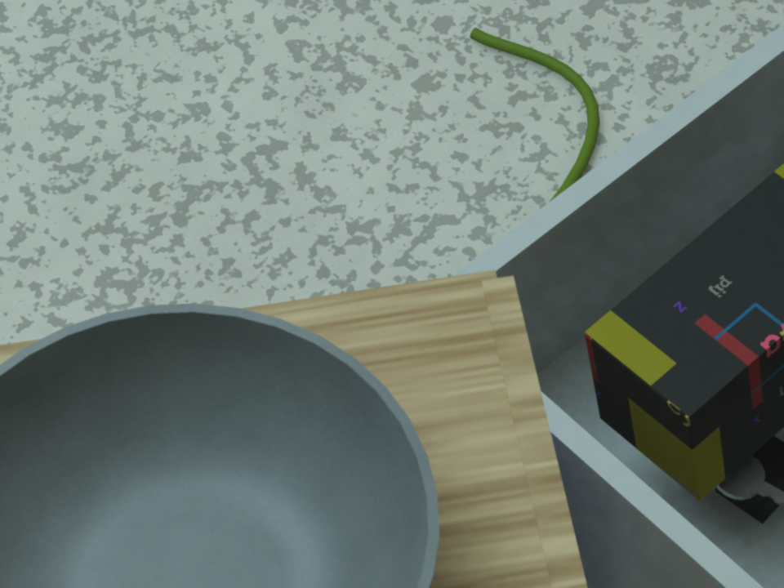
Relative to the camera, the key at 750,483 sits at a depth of 1.34 metres.
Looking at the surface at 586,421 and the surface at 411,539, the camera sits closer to the surface at 411,539.
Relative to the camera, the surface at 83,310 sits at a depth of 1.45 metres.
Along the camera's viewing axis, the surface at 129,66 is 1.54 metres out.
